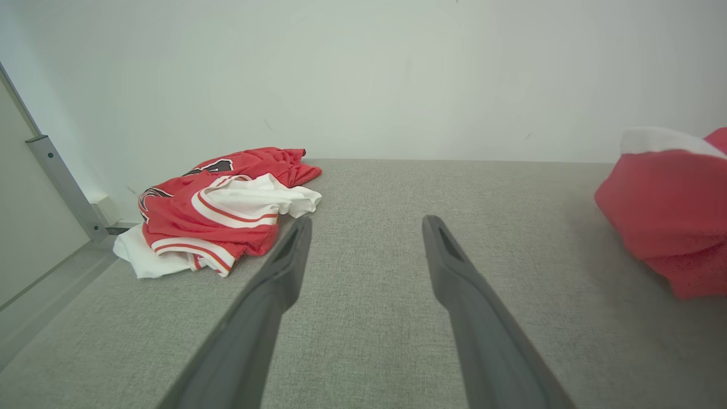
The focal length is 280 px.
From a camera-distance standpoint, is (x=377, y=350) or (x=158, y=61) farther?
(x=158, y=61)

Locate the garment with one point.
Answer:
[670, 211]

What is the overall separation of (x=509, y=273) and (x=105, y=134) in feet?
3.135

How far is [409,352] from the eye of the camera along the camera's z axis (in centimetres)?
19.5

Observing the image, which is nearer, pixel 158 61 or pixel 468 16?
pixel 468 16

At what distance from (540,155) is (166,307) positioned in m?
0.714

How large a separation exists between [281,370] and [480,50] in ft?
1.999

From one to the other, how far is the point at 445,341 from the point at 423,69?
52.5 centimetres

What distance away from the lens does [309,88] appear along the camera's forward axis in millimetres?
588

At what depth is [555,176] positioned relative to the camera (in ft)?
1.269

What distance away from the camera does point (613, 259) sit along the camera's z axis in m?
0.247

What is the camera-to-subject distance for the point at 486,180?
381 mm

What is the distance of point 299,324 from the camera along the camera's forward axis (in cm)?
21.5

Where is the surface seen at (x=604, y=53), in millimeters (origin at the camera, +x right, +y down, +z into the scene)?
(454, -313, 499)

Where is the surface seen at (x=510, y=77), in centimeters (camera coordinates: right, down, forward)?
(29.0, -27.9, 53.8)

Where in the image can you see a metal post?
[57, 181]

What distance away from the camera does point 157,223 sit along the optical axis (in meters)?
0.281

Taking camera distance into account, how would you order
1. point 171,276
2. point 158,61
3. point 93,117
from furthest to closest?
point 93,117 → point 158,61 → point 171,276

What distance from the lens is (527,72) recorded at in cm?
53.1
